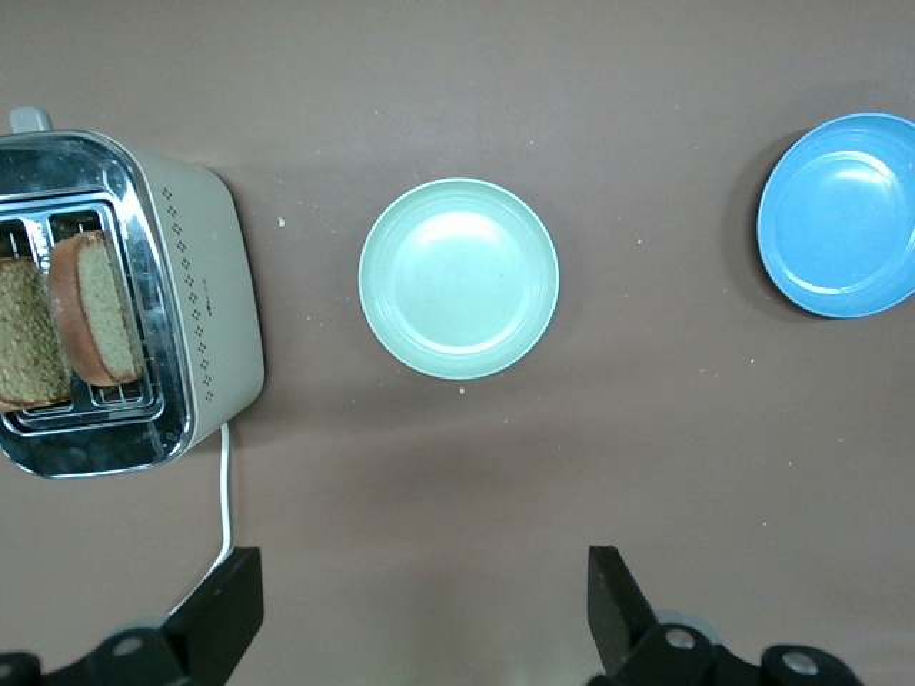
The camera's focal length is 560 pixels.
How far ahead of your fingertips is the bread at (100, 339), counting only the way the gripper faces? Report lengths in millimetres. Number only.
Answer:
203
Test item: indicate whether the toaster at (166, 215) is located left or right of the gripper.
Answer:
left
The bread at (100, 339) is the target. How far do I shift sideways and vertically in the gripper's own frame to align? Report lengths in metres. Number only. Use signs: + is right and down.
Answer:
[-0.229, -0.051]
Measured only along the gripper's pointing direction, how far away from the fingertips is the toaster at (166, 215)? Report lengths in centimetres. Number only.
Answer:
25.4
